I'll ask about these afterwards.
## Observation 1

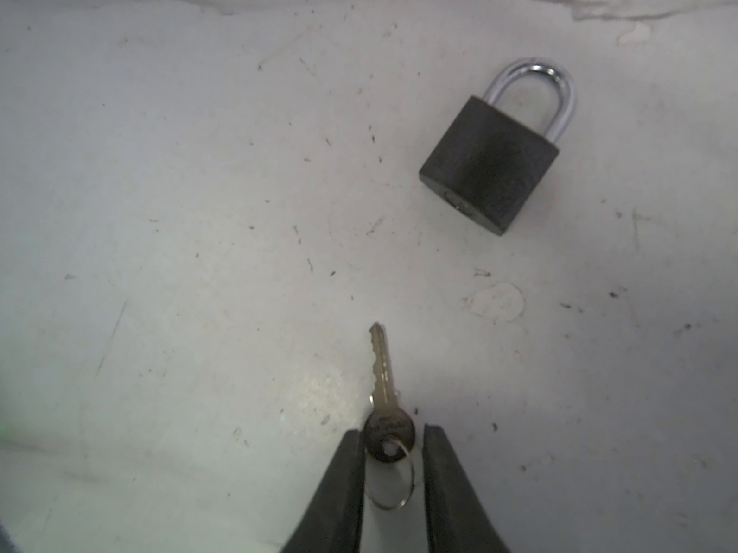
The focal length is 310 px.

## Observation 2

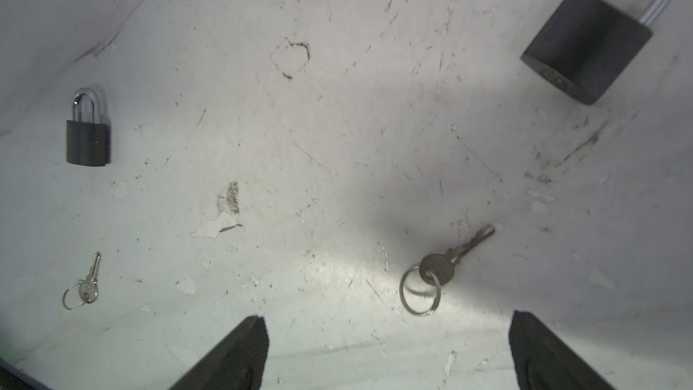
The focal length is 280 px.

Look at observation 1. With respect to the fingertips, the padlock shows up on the right side of the frame.
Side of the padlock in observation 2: right.
